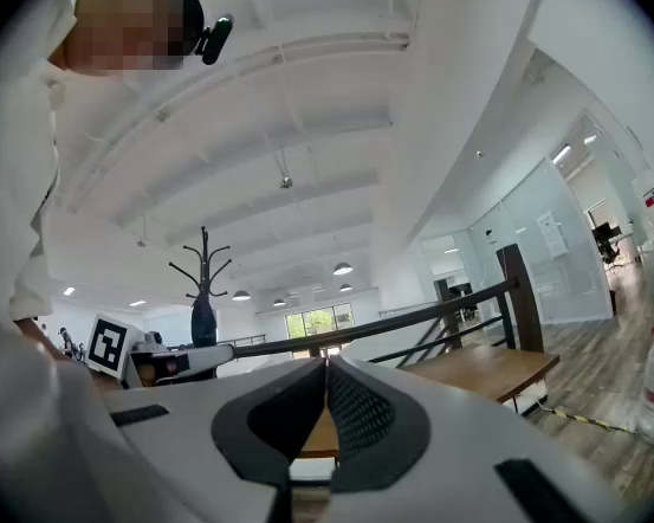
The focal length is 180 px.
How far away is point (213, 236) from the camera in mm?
3961

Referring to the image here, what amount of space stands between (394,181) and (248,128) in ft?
7.895

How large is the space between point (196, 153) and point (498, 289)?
3.852 m

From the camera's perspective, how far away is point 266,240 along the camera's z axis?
15.530ft

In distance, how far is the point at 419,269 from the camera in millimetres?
3515

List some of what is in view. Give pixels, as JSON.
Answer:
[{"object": "table", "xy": [485, 374]}]

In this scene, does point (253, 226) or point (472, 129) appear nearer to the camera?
point (472, 129)

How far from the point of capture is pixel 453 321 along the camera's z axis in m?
2.194

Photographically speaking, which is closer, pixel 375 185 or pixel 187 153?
pixel 187 153

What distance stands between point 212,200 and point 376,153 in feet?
10.548

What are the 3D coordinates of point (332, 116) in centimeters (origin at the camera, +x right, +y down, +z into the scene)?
(7.0, -205.1, 217.2)

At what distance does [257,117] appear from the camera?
1.965 m

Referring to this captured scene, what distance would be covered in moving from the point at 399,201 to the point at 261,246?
3518mm

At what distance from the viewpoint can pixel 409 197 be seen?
2.485 metres

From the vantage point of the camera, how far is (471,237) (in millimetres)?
3505

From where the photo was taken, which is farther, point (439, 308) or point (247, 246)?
point (247, 246)

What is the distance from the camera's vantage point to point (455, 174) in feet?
5.022

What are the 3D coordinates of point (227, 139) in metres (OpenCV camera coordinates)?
(-1.409, -1.749, 2.119)
